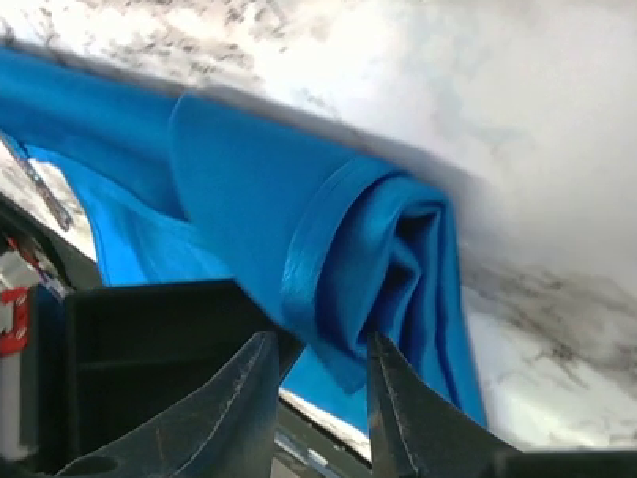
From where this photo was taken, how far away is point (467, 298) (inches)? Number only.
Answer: 6.6
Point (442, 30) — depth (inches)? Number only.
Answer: 4.6
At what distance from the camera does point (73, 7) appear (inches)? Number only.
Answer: 8.3
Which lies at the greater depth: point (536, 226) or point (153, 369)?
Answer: point (153, 369)
